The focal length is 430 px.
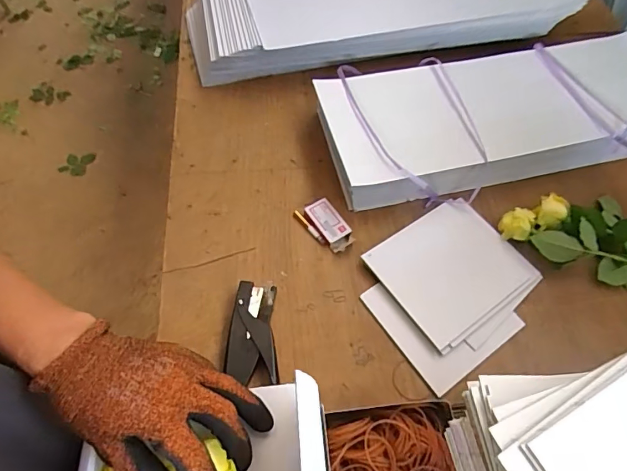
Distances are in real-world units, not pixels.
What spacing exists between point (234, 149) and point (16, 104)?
2.00m

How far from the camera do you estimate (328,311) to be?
566 mm

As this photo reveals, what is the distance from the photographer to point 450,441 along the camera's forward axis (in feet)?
1.29

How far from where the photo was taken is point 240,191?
25.95 inches

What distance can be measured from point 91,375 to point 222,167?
0.44 meters

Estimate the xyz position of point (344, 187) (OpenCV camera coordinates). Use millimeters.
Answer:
(46, -70, 626)

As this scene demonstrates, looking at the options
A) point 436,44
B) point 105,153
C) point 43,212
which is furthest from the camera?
point 105,153

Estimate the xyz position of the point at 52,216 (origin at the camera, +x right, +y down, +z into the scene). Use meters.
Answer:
(-1.000, -0.074, 1.685)

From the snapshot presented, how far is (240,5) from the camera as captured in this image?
79.1cm

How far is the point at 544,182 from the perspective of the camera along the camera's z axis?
0.69 meters

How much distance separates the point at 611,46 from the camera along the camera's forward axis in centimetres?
71.8

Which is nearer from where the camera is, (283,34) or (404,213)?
(404,213)

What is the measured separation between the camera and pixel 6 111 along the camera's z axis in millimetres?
2044

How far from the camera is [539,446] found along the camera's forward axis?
27.6 cm

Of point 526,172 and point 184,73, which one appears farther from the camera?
point 184,73

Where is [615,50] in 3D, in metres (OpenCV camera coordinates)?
(0.518, -0.318, 0.711)

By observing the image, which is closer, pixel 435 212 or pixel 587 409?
pixel 587 409

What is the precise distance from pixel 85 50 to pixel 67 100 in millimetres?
369

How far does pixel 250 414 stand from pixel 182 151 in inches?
18.30

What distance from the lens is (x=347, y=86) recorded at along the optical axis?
694 mm

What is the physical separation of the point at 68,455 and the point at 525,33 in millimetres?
910

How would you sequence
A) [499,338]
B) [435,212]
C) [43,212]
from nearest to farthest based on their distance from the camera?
[499,338] → [435,212] → [43,212]

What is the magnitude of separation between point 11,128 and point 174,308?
6.370 feet
